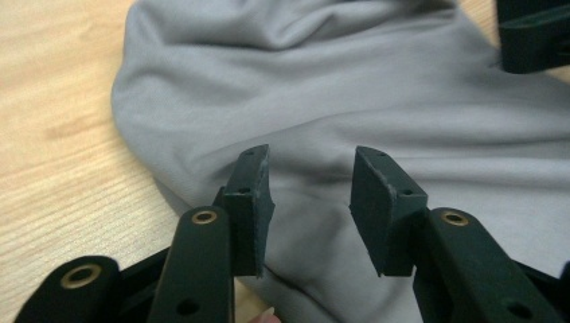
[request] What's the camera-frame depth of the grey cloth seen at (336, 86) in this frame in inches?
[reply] 5.8 inches.
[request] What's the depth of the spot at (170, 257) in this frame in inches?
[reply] 2.2 inches.
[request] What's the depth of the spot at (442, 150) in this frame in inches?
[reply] 5.3 inches.
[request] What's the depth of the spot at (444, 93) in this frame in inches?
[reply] 6.2 inches.
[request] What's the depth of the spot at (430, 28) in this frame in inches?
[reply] 7.0 inches.
